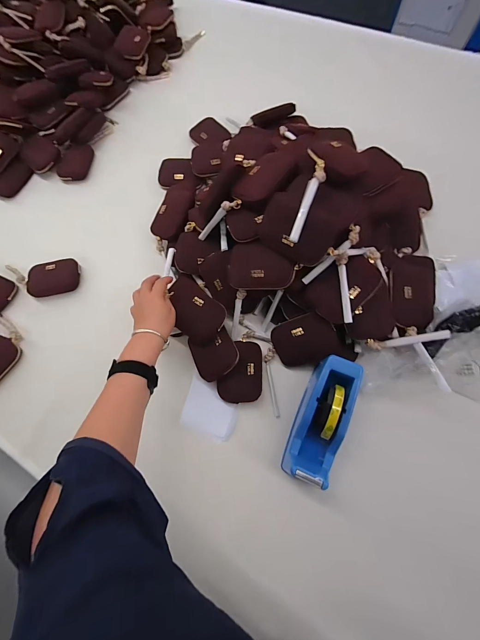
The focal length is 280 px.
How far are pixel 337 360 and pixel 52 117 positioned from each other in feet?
3.309

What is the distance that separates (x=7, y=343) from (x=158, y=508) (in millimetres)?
508

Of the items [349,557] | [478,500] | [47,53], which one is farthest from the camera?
[47,53]

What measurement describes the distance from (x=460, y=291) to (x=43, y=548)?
0.710 meters

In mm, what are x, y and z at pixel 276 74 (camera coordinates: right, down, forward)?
(118, -793, 918)

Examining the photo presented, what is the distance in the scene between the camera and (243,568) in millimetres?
457

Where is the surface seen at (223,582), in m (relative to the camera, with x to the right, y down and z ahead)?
(-0.027, 0.416, 0.451)

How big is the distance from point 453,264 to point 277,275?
388 millimetres

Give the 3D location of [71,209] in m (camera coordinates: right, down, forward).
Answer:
(-0.450, -0.295, 0.759)

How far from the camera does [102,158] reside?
0.802 meters

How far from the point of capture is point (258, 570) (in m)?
0.454

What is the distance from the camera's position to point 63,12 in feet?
2.760

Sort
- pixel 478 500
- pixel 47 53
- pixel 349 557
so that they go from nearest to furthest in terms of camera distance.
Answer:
pixel 349 557 < pixel 478 500 < pixel 47 53

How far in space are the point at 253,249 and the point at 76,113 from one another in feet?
2.332

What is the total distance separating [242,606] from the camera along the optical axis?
1.436 feet

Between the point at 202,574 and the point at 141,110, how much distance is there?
114.4 centimetres

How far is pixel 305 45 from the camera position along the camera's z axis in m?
0.910

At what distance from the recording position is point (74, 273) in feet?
2.144

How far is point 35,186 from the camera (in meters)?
0.790

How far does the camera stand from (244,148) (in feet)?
2.076

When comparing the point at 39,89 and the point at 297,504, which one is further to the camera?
the point at 39,89

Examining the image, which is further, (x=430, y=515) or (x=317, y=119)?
(x=317, y=119)

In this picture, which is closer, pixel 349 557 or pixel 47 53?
pixel 349 557
